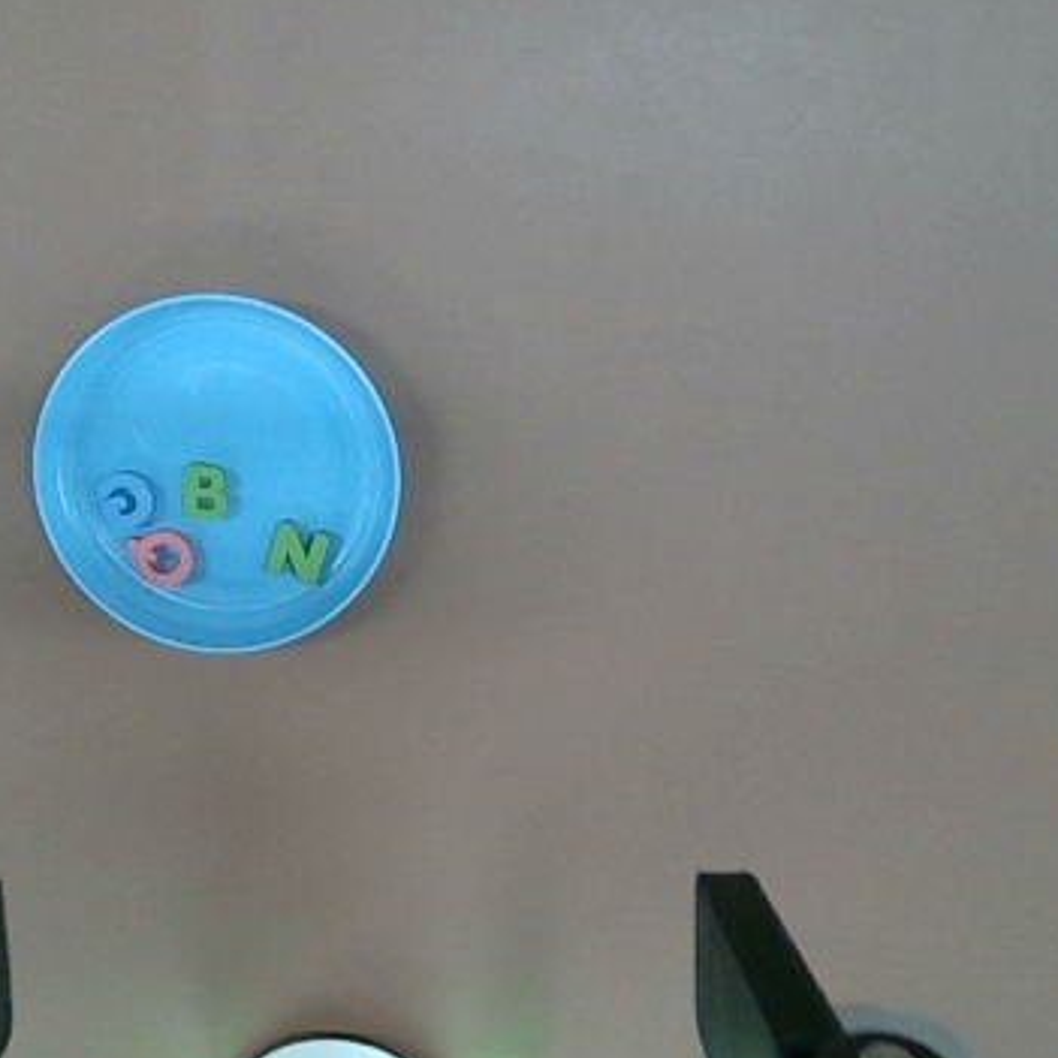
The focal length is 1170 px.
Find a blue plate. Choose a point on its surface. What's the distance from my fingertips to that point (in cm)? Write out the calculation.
Where the fingertips would meet: at (352, 896), depth ≈ 16.4 cm
Blue plate: at (218, 465), depth ≈ 64.4 cm
Forward = object depth − fingertip depth = 64.4 − 16.4 = 48.0 cm
Right of the fingertips ≈ -10.5 cm
Down from the fingertips ≈ -6.3 cm
Straight-line distance = √(forward² + right² + down²) = √(48.0² + (-10.5)² + (-6.3)²) = 49.5 cm
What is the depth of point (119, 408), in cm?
63.8
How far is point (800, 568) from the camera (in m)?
0.649
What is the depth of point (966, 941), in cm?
69.5
